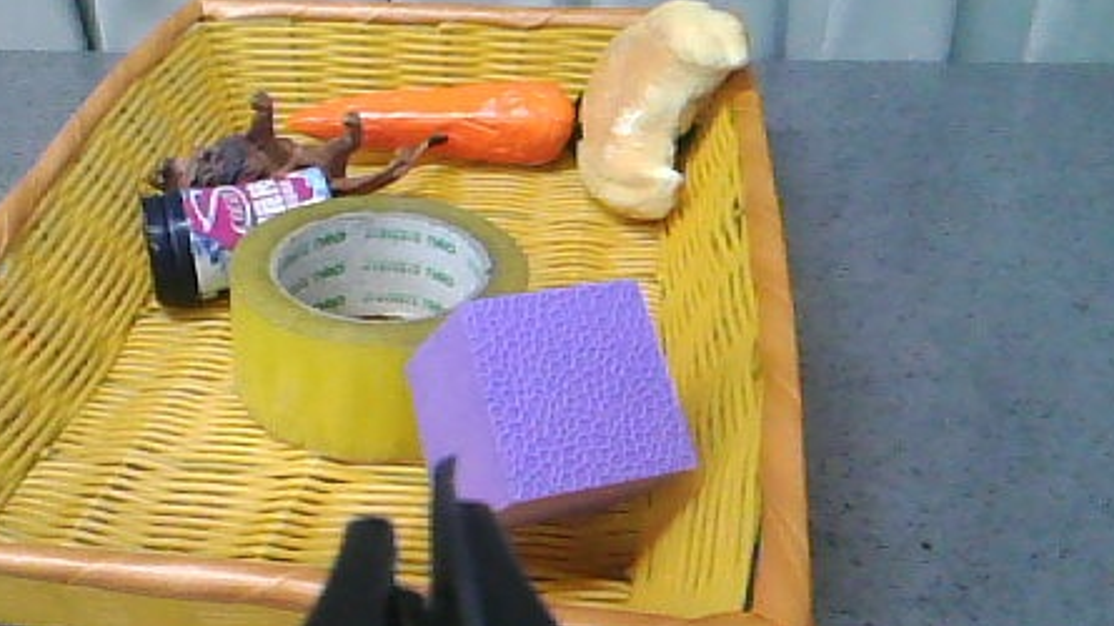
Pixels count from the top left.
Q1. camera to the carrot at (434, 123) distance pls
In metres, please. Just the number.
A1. 0.605

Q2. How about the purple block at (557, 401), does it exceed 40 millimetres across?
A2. yep

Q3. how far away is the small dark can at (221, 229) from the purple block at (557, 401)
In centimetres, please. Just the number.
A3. 19.5

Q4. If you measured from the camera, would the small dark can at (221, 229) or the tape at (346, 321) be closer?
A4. tape

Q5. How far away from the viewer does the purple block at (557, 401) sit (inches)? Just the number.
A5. 13.9

